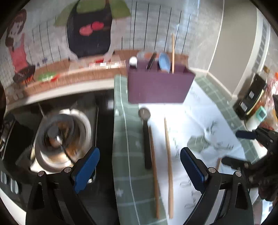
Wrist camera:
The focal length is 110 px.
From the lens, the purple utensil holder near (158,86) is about 26.5 cm away.
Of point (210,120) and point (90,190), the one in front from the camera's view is point (90,190).
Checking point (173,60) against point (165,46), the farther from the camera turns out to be point (165,46).
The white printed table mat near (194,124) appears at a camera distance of 27.0 cm.
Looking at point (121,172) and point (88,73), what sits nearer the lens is point (121,172).
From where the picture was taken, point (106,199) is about 13.9 cm away.
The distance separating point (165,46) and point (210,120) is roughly 31.2 cm.
